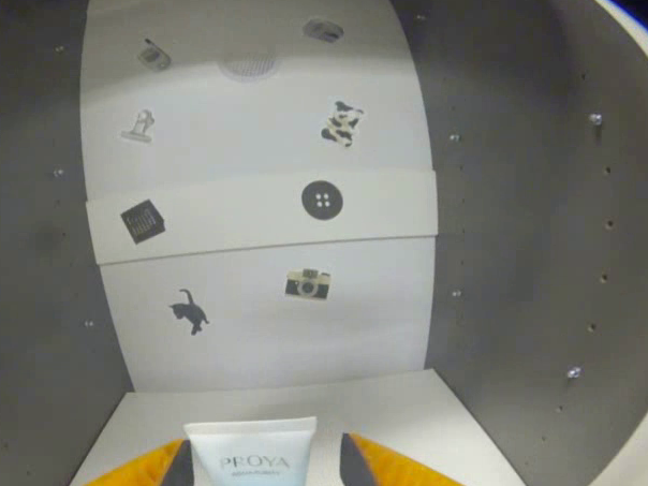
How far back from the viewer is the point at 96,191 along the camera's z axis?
29.4 cm

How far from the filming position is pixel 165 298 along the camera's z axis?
12.44 inches

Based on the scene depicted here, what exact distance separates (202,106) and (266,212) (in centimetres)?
14.0

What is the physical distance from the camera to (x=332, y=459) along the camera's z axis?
0.221 m

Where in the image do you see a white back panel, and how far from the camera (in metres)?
[259,314], 0.332 metres

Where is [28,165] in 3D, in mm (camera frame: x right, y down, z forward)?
(-217, -84, 194)

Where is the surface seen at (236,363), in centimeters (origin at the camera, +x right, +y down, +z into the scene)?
(-8.9, 14.1, 33.3)

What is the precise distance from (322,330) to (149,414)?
7.90 inches

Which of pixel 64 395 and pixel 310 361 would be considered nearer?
pixel 64 395

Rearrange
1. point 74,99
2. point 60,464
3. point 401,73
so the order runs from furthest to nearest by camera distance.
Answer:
point 401,73 > point 74,99 > point 60,464

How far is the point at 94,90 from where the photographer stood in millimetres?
281

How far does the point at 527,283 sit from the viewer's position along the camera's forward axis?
217mm

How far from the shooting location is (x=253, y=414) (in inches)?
11.06

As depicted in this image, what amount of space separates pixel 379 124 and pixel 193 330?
303 millimetres

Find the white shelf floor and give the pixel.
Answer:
[421,411]

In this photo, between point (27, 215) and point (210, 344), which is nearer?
point (27, 215)

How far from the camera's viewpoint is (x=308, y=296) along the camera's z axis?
1.111ft

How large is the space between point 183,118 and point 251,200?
0.118 metres

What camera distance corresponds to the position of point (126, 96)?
0.958ft
